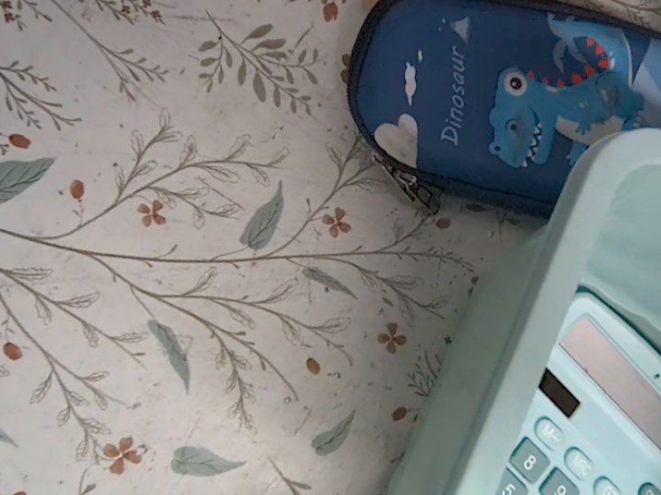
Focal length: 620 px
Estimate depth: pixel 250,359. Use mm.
The camera is 306 mm from pixel 250,359.

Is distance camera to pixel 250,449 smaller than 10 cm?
no

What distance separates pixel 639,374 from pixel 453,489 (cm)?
About 17.5 cm, straight-line.

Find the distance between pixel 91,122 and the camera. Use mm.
The camera is 313 mm from pixel 91,122.

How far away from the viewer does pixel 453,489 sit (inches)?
I'd say 6.4 in.

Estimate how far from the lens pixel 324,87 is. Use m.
It's roughly 0.334 m from the lens.

